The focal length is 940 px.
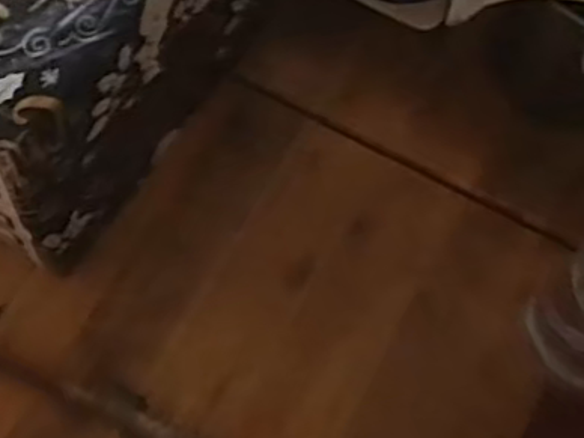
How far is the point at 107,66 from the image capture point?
446 mm

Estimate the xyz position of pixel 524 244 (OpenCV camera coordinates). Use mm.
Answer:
(147, 16, 618)

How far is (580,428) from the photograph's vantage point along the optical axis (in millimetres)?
570

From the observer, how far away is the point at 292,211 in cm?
59.9

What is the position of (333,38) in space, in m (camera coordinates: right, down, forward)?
(0.030, -0.134, 0.695)

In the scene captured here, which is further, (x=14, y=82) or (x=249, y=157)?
(x=249, y=157)

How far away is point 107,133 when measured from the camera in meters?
0.488

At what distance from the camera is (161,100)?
1.795ft

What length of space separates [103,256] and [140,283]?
2.9 centimetres

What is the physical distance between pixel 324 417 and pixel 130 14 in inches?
10.37

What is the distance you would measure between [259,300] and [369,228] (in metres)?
0.085

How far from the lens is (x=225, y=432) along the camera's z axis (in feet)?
1.781

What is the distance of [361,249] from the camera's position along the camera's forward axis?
597mm

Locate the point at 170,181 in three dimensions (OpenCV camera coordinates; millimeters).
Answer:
(-78, -24, 596)

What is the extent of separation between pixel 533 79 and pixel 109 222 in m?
0.293

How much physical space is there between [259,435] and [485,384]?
139 mm

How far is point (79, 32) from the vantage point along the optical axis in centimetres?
43.2

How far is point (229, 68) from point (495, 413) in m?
0.269

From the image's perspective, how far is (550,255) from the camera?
601mm
